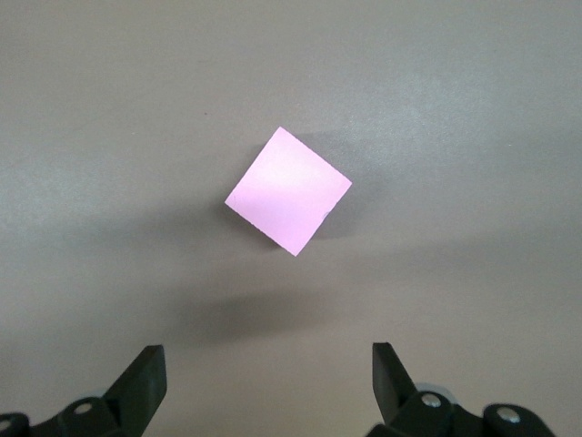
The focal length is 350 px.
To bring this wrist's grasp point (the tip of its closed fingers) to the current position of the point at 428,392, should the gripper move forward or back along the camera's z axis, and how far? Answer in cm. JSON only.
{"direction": "back", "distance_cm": 5.5}

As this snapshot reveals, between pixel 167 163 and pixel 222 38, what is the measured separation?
0.107 meters

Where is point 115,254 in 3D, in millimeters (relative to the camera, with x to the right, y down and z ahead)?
(-149, 29, 295)

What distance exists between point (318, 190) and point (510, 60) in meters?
0.191

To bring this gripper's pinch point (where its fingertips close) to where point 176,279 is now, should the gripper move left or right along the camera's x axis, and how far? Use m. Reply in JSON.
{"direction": "left", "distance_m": 0.088}

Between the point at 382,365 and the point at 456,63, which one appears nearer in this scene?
the point at 382,365

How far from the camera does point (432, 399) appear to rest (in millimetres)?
103

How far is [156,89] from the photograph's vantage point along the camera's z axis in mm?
278

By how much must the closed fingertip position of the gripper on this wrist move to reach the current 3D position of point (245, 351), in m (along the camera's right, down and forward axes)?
(-0.031, 0.055, 0.141)

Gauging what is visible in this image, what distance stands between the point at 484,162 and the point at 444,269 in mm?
93

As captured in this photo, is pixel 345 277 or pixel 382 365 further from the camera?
pixel 345 277

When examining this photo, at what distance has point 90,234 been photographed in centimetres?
29.3

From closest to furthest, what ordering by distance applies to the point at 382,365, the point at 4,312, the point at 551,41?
1. the point at 382,365
2. the point at 551,41
3. the point at 4,312

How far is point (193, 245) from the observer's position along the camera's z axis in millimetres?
293

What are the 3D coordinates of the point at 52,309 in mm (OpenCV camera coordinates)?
(-209, 78, 302)

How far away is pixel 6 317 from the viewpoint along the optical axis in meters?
0.303

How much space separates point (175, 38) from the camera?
0.895 ft

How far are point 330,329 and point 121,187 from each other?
0.211 m

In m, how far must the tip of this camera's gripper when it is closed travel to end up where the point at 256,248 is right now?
0.136

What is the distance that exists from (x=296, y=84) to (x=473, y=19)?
145 millimetres

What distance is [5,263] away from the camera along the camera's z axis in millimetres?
297

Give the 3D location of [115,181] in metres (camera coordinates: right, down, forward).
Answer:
(-0.146, -0.031, 0.287)

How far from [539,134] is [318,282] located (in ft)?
0.705

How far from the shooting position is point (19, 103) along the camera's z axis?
0.919ft

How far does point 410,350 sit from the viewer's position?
30.3 cm

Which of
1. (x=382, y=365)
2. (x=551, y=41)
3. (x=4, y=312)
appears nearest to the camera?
(x=382, y=365)

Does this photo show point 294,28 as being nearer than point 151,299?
Yes
